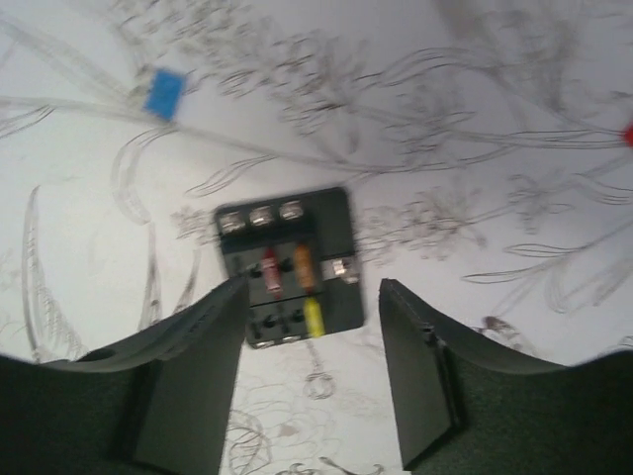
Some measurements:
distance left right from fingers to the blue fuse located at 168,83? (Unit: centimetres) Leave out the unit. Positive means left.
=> 6.1
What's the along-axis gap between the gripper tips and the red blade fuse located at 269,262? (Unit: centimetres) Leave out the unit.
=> 3.0
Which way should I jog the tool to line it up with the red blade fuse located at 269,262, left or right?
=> left
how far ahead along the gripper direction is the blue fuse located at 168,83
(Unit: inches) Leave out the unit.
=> 3.1
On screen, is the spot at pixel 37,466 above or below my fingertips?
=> below
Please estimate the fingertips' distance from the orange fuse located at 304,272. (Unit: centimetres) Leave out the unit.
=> 4.5
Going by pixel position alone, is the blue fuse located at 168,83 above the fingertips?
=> yes
